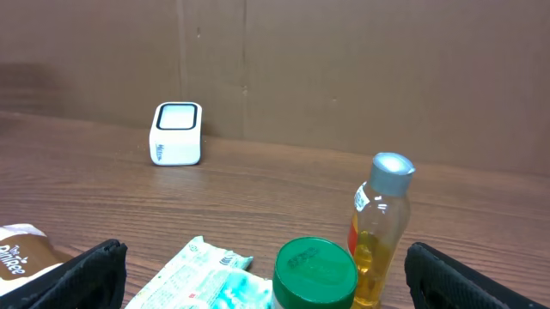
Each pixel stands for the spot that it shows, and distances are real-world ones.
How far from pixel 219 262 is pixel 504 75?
58.1cm

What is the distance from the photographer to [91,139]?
0.608m

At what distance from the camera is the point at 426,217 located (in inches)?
16.41

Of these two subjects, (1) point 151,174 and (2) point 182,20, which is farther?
(2) point 182,20

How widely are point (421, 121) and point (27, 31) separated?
91.0 cm

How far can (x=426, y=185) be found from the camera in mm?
503

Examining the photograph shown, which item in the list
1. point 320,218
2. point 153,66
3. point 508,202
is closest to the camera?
point 320,218

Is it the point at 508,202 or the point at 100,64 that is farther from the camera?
the point at 100,64

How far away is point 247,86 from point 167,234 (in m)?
0.358

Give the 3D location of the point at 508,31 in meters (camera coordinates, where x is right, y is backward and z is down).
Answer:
(0.406, -0.476, -0.211)

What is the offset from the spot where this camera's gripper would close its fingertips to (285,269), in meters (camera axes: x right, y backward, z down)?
(0.010, -0.116, 0.053)

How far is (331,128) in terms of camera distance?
1.976ft

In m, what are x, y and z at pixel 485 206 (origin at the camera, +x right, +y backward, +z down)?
(0.348, -0.452, 0.087)

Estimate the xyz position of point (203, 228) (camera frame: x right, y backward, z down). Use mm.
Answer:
(-92, -369, 100)

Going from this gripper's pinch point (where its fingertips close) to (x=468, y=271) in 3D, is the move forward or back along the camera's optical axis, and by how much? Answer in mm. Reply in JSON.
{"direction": "back", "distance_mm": 24}

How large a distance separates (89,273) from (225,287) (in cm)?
20.2

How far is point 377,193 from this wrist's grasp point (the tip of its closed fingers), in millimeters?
150

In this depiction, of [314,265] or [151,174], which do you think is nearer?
[314,265]

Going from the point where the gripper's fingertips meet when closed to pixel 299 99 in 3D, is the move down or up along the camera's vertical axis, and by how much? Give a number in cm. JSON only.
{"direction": "up", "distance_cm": 14.8}

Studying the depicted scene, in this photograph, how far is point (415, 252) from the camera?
0.290 ft

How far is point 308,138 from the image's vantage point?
622 millimetres

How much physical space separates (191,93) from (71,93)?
1.071 ft

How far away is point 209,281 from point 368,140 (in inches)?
17.80

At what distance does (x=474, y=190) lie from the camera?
1.629ft

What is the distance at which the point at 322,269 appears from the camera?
0.688 feet

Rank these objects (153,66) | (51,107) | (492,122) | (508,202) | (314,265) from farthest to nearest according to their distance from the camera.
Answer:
(51,107) > (153,66) > (492,122) > (508,202) > (314,265)

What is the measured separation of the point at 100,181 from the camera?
457 millimetres
